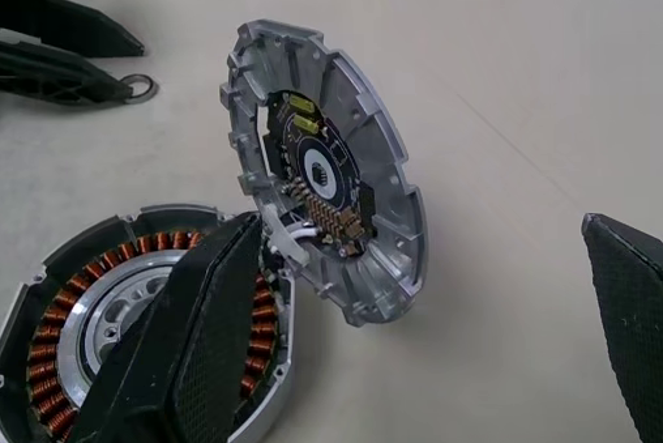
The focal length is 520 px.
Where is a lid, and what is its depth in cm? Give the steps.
Position in the image: (316, 141)
Edges: (253, 21), (395, 317)
Span in the image = sqrt((395 - 253)^2 + (317 - 21)^2) = 328 px
Real span: about 8.8 cm
Distance = focal length * real span / span in the image = 520 * 8.8 / 328 = 14.0 cm
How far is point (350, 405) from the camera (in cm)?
17.5
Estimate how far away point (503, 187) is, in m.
0.243
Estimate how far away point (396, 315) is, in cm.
13.6
